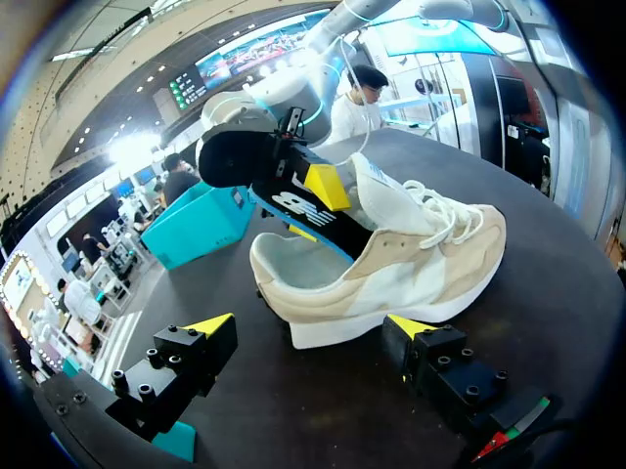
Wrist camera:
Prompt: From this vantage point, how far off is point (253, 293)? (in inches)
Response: 12.2 in

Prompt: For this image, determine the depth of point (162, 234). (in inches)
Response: 17.6 in

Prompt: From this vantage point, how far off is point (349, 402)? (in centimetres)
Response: 14.2 cm

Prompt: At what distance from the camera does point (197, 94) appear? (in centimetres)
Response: 438.2 cm

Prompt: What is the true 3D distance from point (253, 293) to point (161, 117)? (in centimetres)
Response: 723.7 cm

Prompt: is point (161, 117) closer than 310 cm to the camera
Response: no

